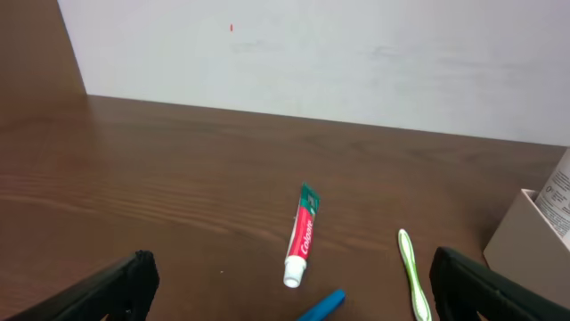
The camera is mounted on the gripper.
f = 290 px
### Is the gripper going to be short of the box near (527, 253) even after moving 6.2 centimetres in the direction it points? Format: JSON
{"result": true}

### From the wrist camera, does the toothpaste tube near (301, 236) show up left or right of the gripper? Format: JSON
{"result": "right"}

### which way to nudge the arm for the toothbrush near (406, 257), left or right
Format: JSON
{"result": "right"}

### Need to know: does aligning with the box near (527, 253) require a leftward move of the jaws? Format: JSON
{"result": false}

